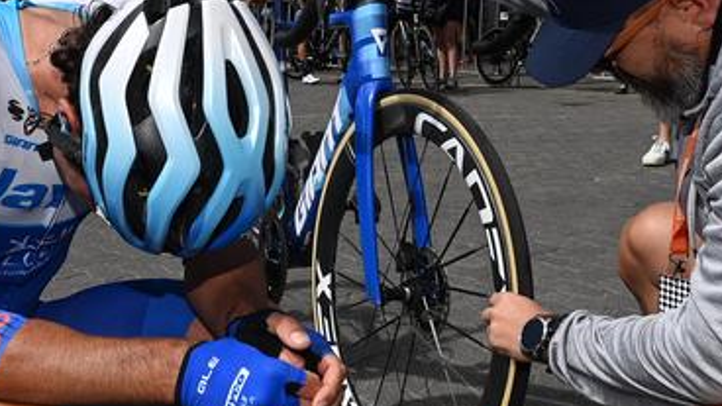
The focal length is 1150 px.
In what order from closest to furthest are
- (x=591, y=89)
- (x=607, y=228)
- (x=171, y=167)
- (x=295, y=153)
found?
1. (x=171, y=167)
2. (x=295, y=153)
3. (x=607, y=228)
4. (x=591, y=89)

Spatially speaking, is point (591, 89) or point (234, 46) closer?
point (234, 46)

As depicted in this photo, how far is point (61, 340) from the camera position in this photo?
2066 mm

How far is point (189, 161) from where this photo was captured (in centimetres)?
192

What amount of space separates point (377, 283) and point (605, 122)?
8794 mm

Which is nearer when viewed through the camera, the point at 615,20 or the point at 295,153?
the point at 615,20

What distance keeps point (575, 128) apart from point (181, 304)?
9.13 metres

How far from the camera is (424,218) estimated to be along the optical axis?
339cm

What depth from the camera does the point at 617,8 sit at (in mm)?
2121

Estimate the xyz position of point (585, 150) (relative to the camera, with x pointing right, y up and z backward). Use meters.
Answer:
(1.90, 0.45, -9.83)

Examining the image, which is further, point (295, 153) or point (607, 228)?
point (607, 228)

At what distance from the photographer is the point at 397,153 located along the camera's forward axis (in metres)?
3.37

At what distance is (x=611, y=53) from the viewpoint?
2253 millimetres

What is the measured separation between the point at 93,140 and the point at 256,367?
0.48 metres

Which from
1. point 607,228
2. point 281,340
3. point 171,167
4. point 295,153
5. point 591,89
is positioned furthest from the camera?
point 591,89

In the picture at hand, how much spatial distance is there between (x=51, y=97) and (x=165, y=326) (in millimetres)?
597

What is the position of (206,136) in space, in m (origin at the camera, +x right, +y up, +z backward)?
(-0.26, 0.11, -1.93)

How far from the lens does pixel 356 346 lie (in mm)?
3997

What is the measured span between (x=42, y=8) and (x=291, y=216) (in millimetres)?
1608

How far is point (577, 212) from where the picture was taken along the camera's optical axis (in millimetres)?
7118

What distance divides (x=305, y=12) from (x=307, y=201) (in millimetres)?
604

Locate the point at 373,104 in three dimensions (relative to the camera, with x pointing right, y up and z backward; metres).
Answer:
(0.04, 0.28, -3.32)

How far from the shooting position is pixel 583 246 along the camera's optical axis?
621 centimetres
